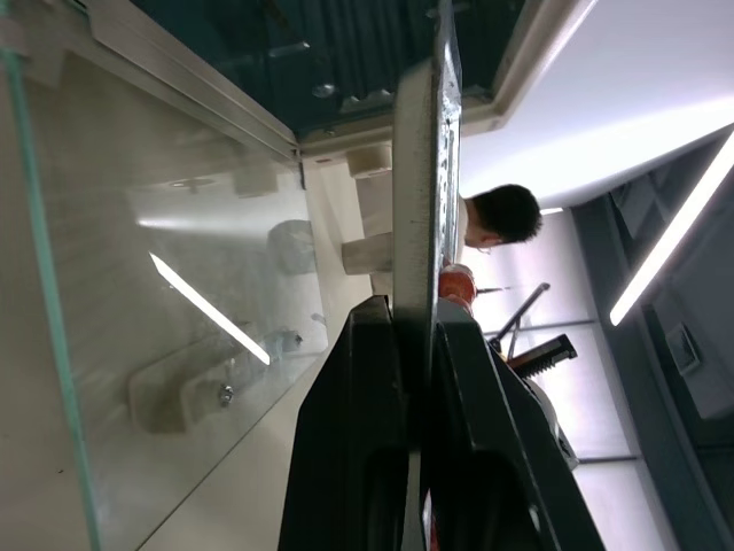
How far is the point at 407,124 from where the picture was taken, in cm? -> approximately 6.8 centimeters
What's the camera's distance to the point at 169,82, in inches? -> approximately 7.8 inches
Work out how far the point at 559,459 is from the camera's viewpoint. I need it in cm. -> approximately 6.0 centimeters
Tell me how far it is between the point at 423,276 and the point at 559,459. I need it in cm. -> approximately 3.1 centimeters
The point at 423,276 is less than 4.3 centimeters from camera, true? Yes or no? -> no
